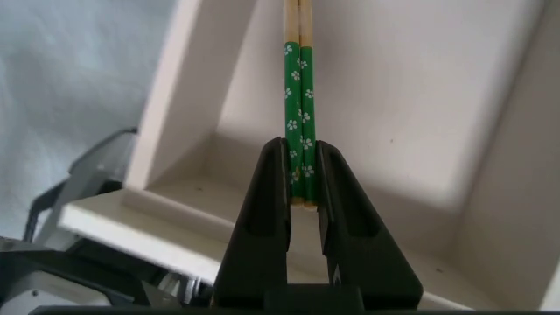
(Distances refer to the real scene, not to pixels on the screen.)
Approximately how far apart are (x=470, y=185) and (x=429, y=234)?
77mm

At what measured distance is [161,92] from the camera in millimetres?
257

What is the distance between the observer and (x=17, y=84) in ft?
2.575

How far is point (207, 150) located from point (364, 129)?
20.7 centimetres

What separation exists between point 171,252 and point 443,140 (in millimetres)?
339

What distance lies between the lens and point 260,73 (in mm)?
371

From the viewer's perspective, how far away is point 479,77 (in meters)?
0.347

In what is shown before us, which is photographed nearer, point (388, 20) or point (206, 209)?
point (206, 209)

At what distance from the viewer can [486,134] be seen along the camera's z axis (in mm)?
341

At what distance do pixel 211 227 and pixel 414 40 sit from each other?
32.5 centimetres

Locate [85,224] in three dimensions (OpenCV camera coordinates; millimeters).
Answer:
(-135, 47, 199)

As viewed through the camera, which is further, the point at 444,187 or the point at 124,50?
the point at 124,50

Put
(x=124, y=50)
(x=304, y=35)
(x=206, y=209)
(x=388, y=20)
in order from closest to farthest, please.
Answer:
(x=304, y=35) → (x=206, y=209) → (x=388, y=20) → (x=124, y=50)

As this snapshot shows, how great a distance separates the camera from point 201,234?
0.760ft

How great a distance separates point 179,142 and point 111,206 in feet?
0.319

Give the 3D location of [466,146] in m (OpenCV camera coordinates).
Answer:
(0.237, -0.014, 0.356)

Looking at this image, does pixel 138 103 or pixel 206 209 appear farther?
pixel 138 103

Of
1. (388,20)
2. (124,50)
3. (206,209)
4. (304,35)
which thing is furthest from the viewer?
(124,50)

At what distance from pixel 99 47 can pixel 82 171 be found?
0.398m

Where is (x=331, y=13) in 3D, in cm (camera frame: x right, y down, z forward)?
(6.7, -18.3, 36.1)

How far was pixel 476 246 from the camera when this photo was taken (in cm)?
30.0

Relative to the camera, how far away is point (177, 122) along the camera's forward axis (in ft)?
0.919

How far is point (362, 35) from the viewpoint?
14.14 inches
